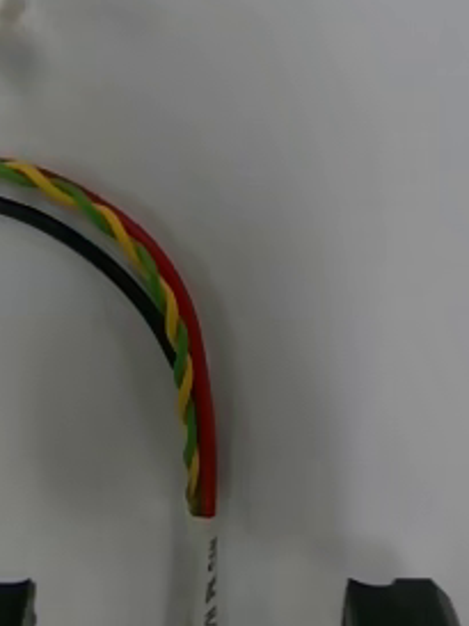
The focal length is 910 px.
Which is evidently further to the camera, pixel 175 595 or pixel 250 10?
pixel 175 595

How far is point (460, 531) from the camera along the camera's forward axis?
121 millimetres

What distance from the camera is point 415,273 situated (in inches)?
4.20

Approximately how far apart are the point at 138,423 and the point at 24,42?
0.05 m

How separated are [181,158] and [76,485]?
4.5cm

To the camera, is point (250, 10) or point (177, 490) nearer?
point (250, 10)

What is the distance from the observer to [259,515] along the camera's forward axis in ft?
0.39

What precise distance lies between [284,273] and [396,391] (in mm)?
21

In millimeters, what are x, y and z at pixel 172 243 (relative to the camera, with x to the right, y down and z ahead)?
(-7, -8, 105)

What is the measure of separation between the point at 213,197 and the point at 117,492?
1.60 inches

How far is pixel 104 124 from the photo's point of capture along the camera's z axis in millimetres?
99

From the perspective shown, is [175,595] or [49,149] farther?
[175,595]

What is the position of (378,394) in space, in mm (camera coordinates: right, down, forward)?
(17, 9, 113)

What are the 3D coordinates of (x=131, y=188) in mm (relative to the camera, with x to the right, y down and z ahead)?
(-12, -14, 102)

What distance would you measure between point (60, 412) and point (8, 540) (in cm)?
2.0

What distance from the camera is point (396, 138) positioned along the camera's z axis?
0.329 feet

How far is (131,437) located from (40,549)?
0.02 m

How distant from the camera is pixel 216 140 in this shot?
0.328 feet

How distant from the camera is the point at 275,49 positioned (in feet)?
0.32

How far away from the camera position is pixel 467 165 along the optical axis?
0.10 meters

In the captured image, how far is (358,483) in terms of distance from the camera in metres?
0.12
